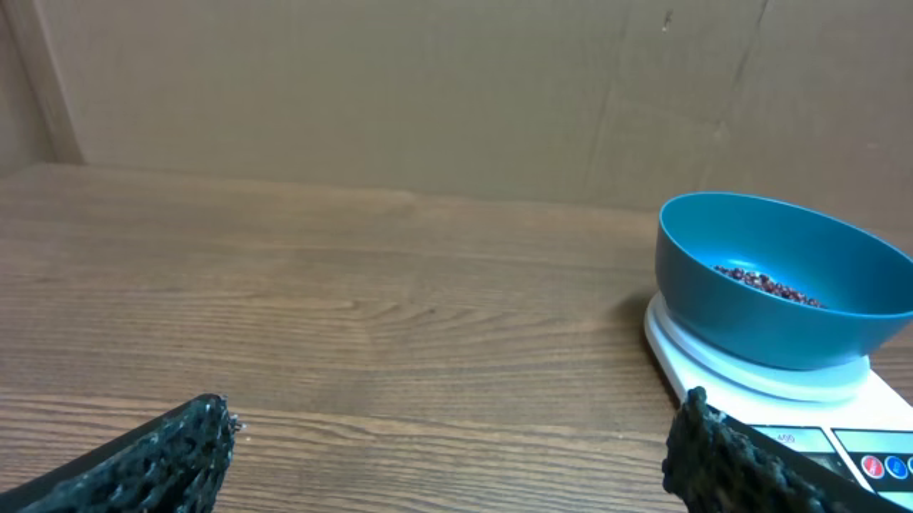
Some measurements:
Q: How big is the gap between the gripper tips and the scale at 832,412 in m? Digits only.
A: 0.321
Q: tool tip to the blue bowl at 765,235, distance please
I need it in m. Digits only.
A: 0.400
